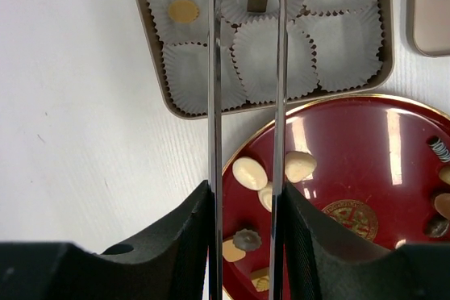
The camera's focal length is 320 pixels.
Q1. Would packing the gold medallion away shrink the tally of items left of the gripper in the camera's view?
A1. No.

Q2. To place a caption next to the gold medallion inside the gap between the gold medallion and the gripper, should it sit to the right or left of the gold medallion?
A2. Left.

